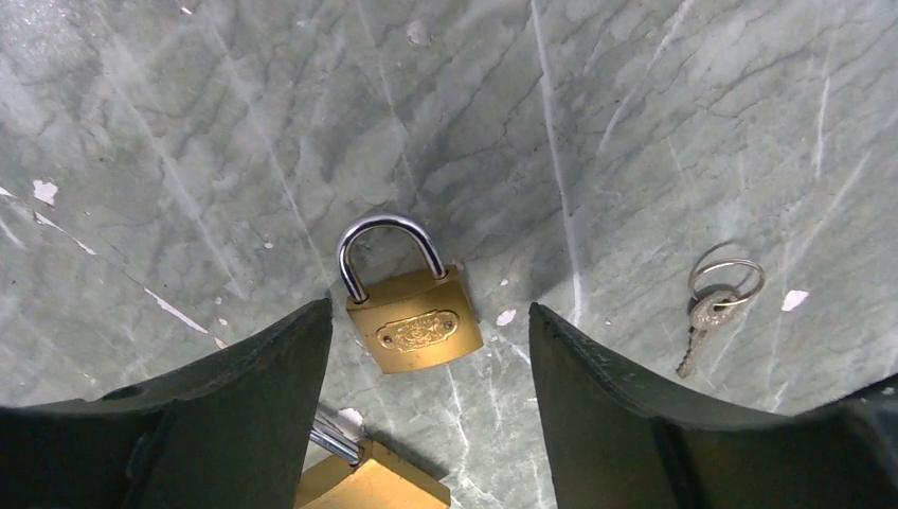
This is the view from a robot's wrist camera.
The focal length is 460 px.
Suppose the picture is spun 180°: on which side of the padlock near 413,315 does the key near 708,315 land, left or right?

Left

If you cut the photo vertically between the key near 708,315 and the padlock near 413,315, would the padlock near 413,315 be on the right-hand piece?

No

